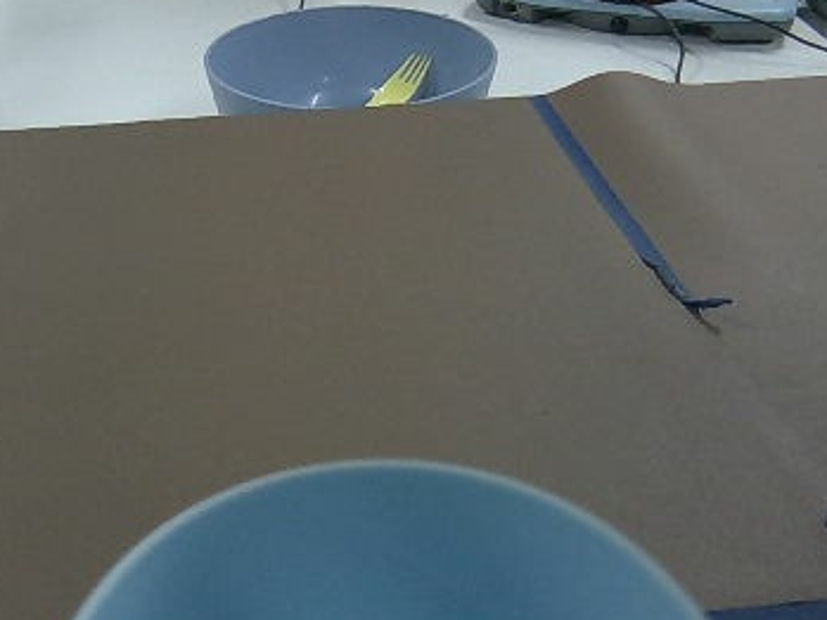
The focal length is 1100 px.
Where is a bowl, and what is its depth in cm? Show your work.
Location: (323, 55)
Edges: (204, 64), (493, 49)
Size in pixels = √((493 − 204)² + (64 − 49)²) = 289 px
Real size ≈ 19.7 cm
Distance = focal length × real size ÷ size in pixels = 1100 × 19.7 ÷ 289 = 75.0 cm
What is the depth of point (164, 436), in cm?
40.9
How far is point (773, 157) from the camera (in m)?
0.582
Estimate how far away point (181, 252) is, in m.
0.518
